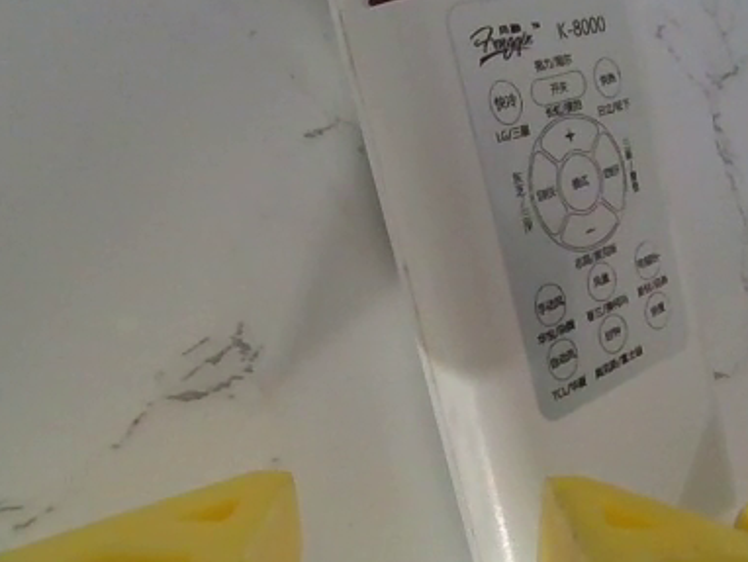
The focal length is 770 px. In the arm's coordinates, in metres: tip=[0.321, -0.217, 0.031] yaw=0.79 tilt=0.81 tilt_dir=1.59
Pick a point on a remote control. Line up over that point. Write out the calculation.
Remote control: pixel (574, 102)
Where the gripper would land: (336, 479)
Error right in the image ≈ 0.029 m
Error up in the image ≈ 0.056 m
Image right, in the arm's axes = (cos(yaw), sin(yaw)) = (cos(0.79), sin(0.79)) = (0.704, 0.710)
Image up, in the arm's axes = (-sin(yaw), cos(yaw)) = (-0.710, 0.704)
Move = error right × image right + error up × image up = 0.029 × (0.704, 0.710) + 0.056 × (-0.710, 0.704) = (-0.019, 0.060) m
Goal = tip + move = (0.321, -0.217) + (-0.019, 0.060) = (0.302, -0.157) m
Length of the move = √((-0.019)² + 0.060²) = 0.063 m
Lined up before moving (within 0.02 m)? 0.063 ≥ 0.02, so no
